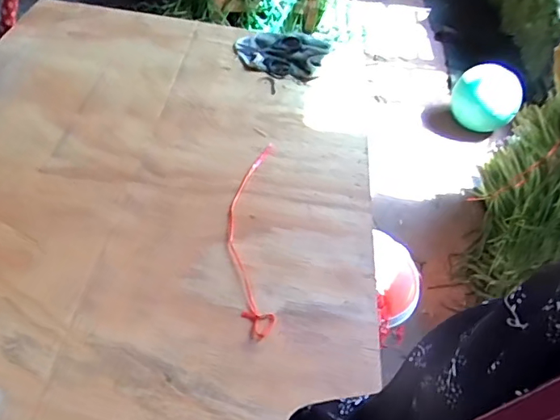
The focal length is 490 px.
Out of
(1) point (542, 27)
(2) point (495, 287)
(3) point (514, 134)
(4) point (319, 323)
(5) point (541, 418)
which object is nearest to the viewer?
(5) point (541, 418)

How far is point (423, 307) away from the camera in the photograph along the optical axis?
1.217 metres

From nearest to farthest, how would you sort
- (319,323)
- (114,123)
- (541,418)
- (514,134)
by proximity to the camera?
1. (541,418)
2. (319,323)
3. (114,123)
4. (514,134)

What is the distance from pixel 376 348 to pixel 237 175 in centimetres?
29.2

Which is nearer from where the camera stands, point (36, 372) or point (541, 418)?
point (541, 418)

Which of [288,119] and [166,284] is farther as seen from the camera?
[288,119]

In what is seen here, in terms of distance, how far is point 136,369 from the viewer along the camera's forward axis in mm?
463

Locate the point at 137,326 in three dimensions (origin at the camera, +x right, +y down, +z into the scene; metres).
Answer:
(-0.142, 0.117, 0.494)

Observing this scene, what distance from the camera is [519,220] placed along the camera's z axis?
117.8 cm

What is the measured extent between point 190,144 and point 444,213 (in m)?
0.998

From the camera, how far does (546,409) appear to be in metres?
0.207

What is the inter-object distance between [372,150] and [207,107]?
1186 millimetres

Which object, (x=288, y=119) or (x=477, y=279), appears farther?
(x=477, y=279)

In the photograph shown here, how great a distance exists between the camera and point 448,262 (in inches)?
52.69

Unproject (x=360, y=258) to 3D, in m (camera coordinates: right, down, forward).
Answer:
(0.096, 0.058, 0.594)

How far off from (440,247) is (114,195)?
40.06 inches

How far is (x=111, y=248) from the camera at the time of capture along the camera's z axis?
21.85 inches

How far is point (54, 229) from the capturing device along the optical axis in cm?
57.0

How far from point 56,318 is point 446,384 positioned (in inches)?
15.13

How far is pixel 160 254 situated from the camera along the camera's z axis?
1.829 feet

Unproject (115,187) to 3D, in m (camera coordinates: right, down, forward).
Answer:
(-0.207, -0.028, 0.622)

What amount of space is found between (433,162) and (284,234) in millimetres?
1378

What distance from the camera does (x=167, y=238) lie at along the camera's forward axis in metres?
0.575
